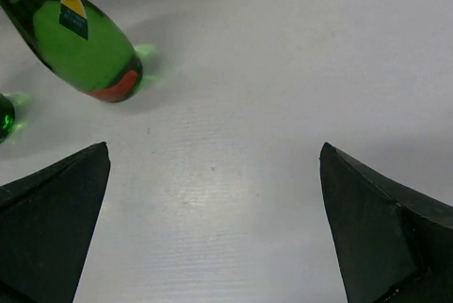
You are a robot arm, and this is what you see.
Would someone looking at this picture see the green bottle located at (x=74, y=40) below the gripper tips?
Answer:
No
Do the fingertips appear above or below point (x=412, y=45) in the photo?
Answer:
Below
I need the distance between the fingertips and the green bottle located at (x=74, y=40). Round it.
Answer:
Approximately 18cm
